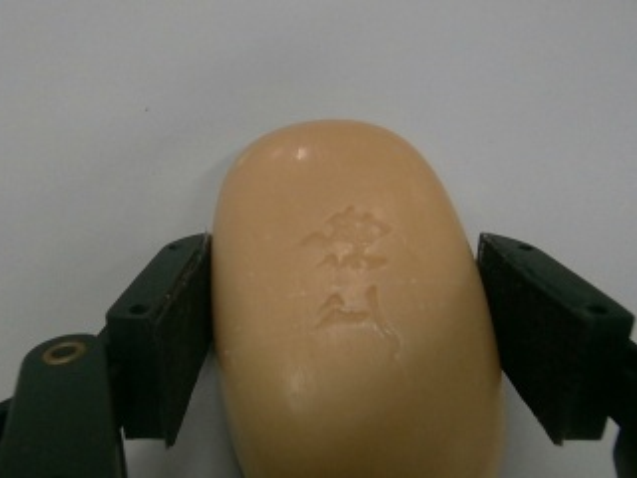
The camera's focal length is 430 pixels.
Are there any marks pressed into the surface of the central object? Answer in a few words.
Yes, there are some.
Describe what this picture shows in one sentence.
A smooth, rounded, tan-orange object that looks like a bar of soap sits between two dark gripper fingers against a plain pale grey background.
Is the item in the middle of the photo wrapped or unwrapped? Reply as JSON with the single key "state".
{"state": "unwrapped"}
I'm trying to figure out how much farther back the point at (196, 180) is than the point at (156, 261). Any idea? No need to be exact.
0.04 m
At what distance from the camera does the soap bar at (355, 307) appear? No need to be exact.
0.07 m
